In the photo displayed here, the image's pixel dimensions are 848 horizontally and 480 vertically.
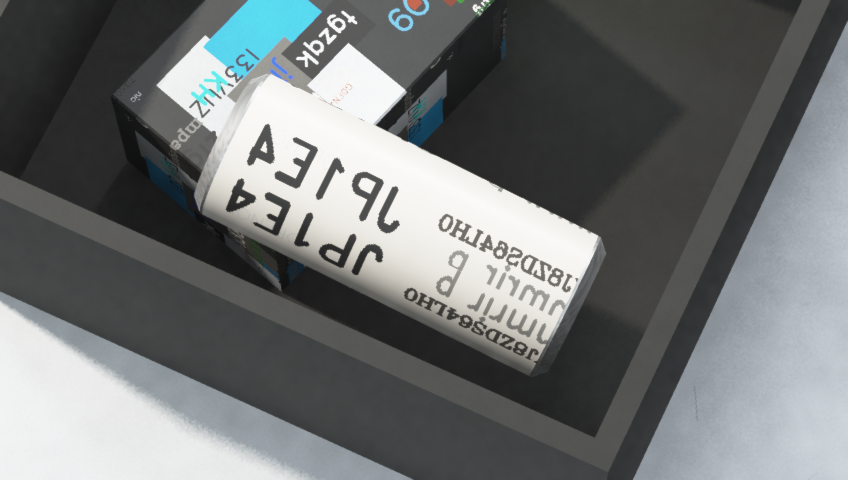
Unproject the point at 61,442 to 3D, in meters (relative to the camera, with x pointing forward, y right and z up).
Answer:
(1.229, -0.130, -0.073)

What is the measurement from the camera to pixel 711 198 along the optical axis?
44.49 inches

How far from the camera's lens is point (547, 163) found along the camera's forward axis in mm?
1260

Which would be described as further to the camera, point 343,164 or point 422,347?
point 422,347

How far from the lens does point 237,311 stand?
112.7cm

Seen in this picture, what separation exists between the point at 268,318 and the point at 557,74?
0.203 meters

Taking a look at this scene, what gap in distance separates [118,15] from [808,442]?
0.992 ft

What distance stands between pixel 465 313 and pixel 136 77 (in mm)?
153

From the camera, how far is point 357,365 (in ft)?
3.674

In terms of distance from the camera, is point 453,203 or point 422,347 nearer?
point 453,203

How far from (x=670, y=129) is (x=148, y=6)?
0.201 metres

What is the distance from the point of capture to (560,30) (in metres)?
1.277

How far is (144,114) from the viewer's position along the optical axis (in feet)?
3.926

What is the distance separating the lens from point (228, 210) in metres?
1.148

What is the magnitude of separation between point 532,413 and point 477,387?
0.020m

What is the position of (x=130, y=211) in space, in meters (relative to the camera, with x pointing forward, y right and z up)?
(1.255, -0.108, 0.010)

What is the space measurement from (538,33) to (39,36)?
0.192 meters

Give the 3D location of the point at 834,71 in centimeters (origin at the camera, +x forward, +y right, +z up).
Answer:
(127.4, 15.3, 6.3)

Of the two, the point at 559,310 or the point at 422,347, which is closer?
the point at 559,310

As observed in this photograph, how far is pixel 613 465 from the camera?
110.9cm

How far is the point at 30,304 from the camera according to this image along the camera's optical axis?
4.086 ft
